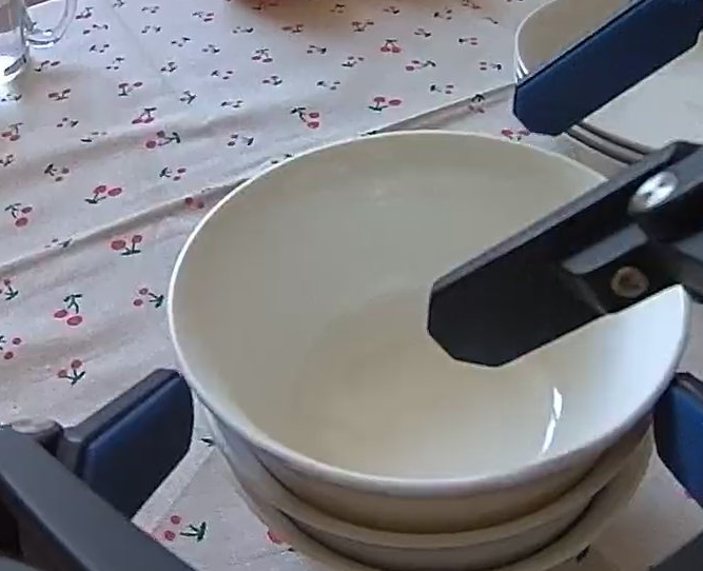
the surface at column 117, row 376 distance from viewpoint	27.0 centimetres
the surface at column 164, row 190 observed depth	34.9 centimetres
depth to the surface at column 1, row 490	9.1 centimetres
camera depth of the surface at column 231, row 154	36.8 centimetres
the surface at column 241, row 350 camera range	17.2 centimetres
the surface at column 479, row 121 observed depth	38.3 centimetres
